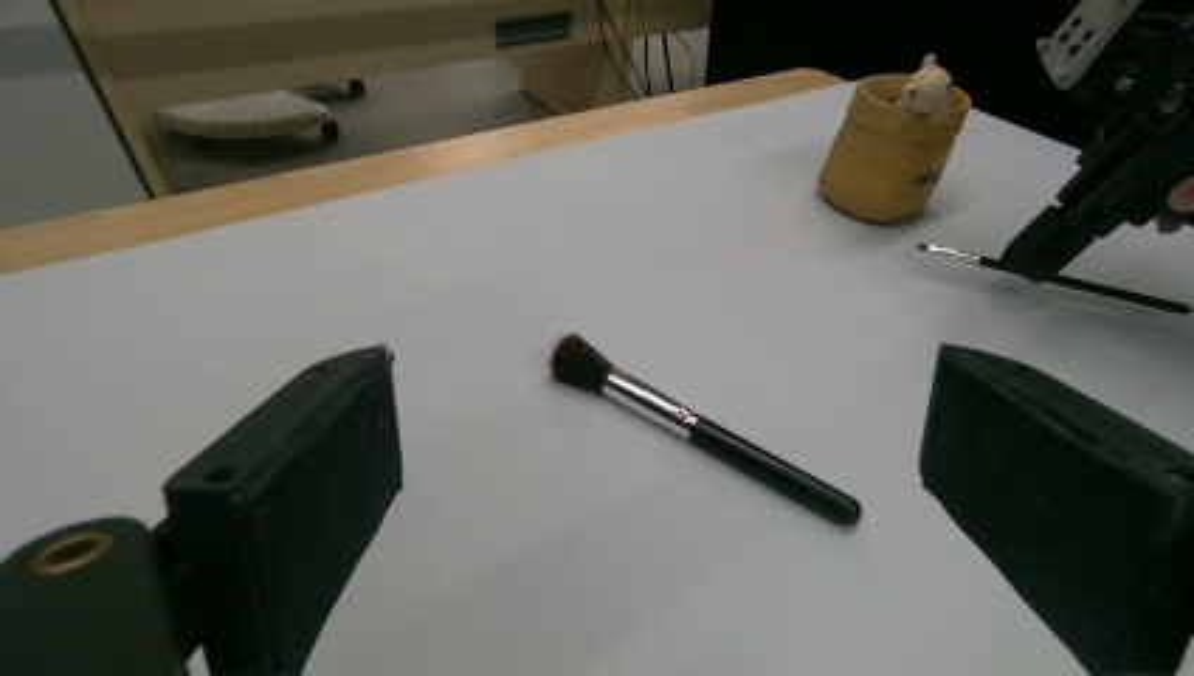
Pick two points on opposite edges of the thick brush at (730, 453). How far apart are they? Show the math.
Real size ≈ 14.5 cm
Opposite edges: (556, 351), (852, 525)
Apparent size = √((852 - 556)² + (525 - 351)²) = 343 px
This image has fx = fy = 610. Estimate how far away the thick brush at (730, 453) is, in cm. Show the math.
Distance = focal length · real size / apparent size = 610 · 14.5 / 343 = 25.8 cm
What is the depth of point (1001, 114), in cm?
92.9
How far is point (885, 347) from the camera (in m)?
0.325
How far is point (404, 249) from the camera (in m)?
0.370
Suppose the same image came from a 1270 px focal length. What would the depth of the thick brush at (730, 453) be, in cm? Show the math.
Distance = focal length · real size / apparent size = 1270 · 14.5 / 343 = 53.7 cm
